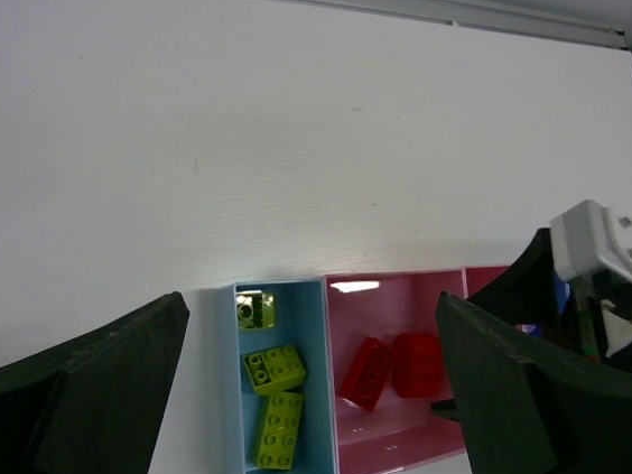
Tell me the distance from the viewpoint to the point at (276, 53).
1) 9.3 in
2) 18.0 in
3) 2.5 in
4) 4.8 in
2

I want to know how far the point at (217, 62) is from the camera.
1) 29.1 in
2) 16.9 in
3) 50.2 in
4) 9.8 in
2

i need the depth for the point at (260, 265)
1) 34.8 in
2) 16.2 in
2

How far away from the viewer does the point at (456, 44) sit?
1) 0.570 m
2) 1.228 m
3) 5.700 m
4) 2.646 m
1

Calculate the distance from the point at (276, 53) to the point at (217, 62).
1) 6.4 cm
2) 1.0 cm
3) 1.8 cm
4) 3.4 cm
1

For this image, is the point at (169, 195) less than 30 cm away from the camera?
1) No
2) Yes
1

